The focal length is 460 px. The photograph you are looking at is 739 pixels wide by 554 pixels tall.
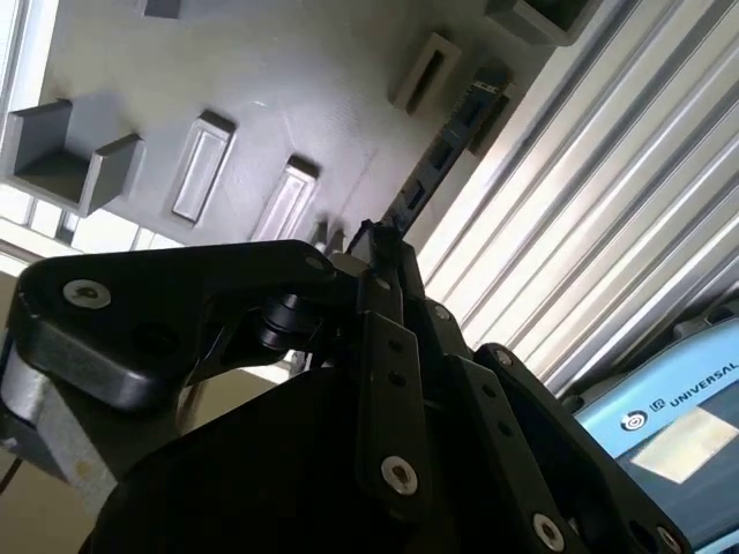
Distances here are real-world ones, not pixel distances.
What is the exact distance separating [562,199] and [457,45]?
0.11 metres

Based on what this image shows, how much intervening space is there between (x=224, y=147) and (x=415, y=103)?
0.10 metres

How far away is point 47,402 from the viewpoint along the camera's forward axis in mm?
67

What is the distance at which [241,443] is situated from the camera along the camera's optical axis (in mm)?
67

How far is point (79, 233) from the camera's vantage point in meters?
0.26

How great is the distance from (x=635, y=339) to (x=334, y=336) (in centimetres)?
28.0

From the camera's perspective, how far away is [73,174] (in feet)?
0.72

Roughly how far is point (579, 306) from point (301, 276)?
0.25 meters

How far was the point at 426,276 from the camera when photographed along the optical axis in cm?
28.2

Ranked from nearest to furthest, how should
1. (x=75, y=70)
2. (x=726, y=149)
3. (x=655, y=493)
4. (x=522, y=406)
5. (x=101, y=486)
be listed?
(x=101, y=486)
(x=522, y=406)
(x=75, y=70)
(x=726, y=149)
(x=655, y=493)

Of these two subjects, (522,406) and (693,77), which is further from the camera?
(693,77)

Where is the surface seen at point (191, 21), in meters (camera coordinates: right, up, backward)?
(-0.080, 0.116, -0.205)

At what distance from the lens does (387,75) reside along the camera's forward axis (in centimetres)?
22.0

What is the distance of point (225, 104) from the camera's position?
222 mm

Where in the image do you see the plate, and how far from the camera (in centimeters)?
[254, 69], 21.6 centimeters

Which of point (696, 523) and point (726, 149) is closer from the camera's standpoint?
point (726, 149)

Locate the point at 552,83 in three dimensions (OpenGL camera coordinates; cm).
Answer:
(9.4, 9.8, -23.0)

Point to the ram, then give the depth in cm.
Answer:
[443, 146], 15.6 cm

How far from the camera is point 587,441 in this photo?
94mm
